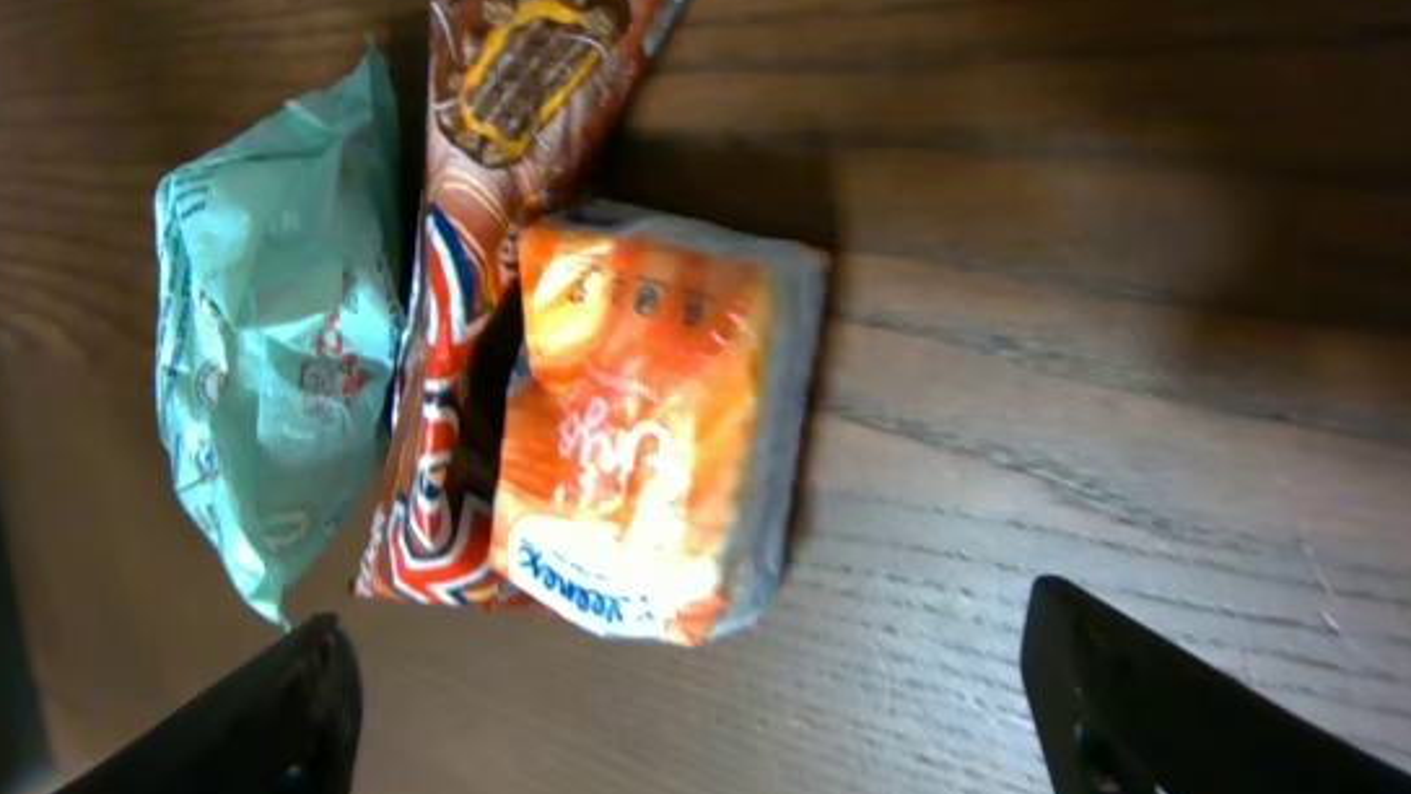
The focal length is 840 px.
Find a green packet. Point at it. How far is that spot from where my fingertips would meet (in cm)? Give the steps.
Where the fingertips would meet: pixel (664, 671), depth ~ 9.5 cm
Green packet: pixel (278, 237), depth ~ 14.7 cm
Ahead = object depth - fingertip depth = 14.7 - 9.5 = 5.2 cm
Right of the fingertips ~ -6.8 cm
Down from the fingertips ~ -5.7 cm
Distance = sqrt(ahead**2 + right**2 + down**2) = sqrt(5.2**2 + (-6.8)**2 + (-5.7)**2) = 10.3 cm
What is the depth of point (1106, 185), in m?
0.119
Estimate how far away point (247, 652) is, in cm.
29.5
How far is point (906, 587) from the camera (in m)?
0.150
